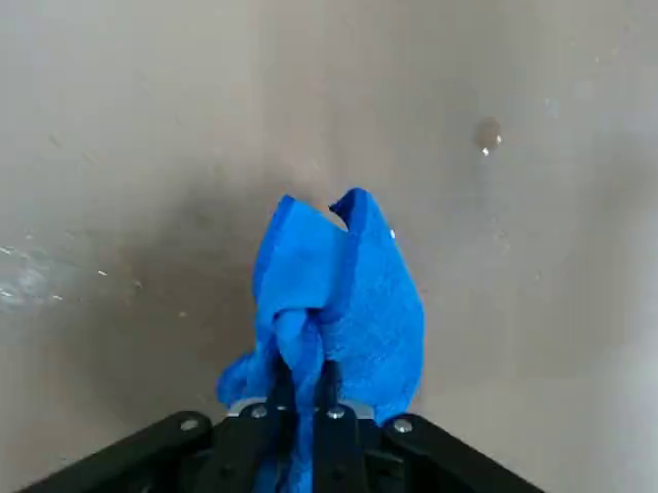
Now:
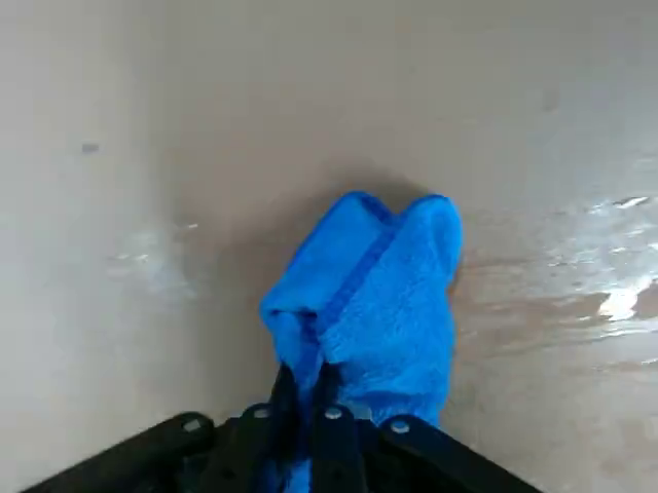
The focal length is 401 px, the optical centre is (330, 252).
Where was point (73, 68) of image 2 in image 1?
out of view
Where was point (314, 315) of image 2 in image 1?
moved
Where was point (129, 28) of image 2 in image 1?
out of view
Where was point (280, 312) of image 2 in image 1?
moved
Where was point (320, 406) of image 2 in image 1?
on the gripper
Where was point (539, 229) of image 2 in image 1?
[58, 246]
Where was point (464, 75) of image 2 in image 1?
out of view
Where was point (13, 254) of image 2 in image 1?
out of view
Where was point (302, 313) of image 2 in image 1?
moved
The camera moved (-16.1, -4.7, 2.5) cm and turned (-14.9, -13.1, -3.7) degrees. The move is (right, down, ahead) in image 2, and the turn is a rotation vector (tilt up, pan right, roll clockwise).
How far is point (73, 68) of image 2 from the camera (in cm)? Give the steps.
Match in image 1: out of view, so can't triangulate
Depth: about 13.6 cm
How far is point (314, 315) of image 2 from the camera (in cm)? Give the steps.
Match in image 1: it moved, so can't triangulate
Depth: about 13.7 cm
